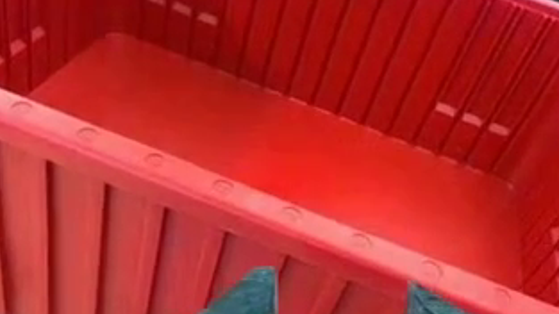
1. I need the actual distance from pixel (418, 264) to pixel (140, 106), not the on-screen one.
40.7 centimetres
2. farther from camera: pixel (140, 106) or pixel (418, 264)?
pixel (140, 106)
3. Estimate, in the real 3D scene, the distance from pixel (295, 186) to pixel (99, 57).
25.6 centimetres
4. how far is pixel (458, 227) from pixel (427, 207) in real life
3.4 centimetres
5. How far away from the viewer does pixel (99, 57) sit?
61.7 centimetres
